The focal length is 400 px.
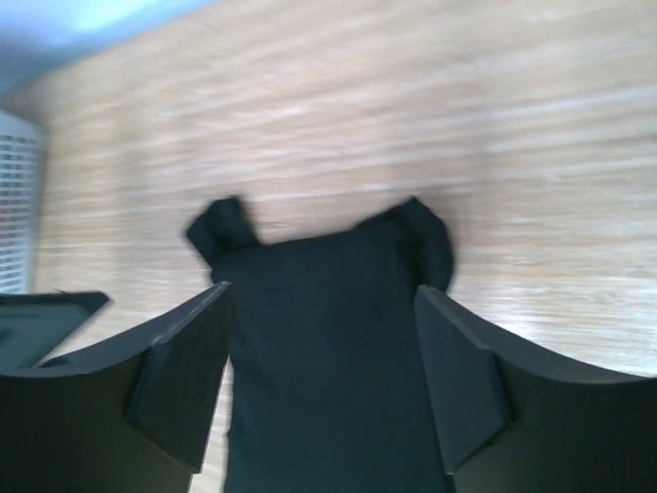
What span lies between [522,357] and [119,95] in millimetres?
450

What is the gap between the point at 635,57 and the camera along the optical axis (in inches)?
7.89

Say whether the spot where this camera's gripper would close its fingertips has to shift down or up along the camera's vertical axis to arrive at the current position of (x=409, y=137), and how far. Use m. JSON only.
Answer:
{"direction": "up", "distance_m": 0.089}

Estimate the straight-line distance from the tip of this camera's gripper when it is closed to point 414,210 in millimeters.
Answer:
117

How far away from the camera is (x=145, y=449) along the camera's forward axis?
81 millimetres

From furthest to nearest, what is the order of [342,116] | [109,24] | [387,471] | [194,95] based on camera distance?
[109,24] > [194,95] > [342,116] > [387,471]

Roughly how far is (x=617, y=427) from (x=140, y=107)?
1.437 feet

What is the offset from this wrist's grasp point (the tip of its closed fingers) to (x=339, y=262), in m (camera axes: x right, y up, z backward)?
(0.009, 0.007, -0.114)

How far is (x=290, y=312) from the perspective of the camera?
283 millimetres

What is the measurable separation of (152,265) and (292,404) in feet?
0.676

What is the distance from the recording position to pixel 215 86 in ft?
1.123

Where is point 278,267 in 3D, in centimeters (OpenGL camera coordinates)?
(-3.7, -1.5, -28.7)

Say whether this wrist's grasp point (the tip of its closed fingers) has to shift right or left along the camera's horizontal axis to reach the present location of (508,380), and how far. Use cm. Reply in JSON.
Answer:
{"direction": "right", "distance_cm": 3.6}

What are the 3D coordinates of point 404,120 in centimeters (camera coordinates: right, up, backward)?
(4.9, 8.2, -26.1)

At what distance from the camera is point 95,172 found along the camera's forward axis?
43.5cm

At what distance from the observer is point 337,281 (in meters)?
0.265

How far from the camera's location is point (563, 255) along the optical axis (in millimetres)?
221

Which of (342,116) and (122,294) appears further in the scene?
(122,294)

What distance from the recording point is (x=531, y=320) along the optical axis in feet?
0.757

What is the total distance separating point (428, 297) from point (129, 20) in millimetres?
418

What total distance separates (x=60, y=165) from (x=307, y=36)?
356mm

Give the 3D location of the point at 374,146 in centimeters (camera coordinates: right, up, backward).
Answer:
(3.0, 6.8, -27.3)

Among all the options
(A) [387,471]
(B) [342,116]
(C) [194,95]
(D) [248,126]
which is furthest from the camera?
(C) [194,95]

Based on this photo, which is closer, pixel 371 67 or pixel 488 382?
pixel 488 382

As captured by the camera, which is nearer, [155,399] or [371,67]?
[155,399]

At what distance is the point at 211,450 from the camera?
1.210 ft

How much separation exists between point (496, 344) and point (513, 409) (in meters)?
0.019
